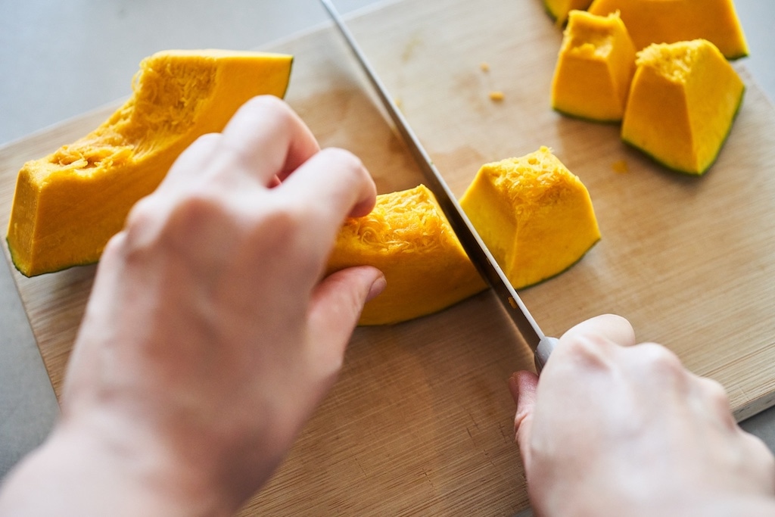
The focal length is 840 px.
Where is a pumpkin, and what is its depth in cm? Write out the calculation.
Location: (131, 152)
Edge pixels: (12, 254), (254, 52)
Size in pixels = sqrt((254 - 12)**2 + (254 - 52)**2) = 315 px
Real size ~ 14.0 cm
Distance from the camera = focal length * real size / size in pixels = 840 * 14.0 / 315 = 37.3 cm
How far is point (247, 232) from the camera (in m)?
0.245
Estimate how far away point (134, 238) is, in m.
0.247
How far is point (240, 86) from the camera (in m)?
0.386
